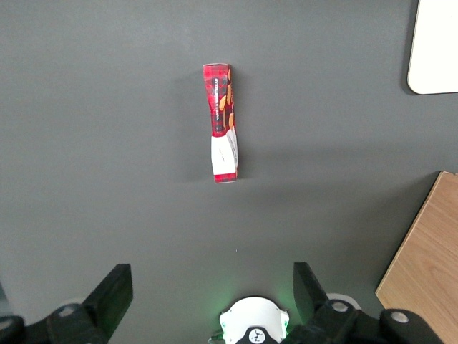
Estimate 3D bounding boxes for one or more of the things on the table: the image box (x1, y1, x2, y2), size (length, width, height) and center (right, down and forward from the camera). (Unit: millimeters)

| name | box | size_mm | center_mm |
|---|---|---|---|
| red snack packet | [203, 64, 238, 183] | [218, 49, 107] | [-12, -90, 541] |

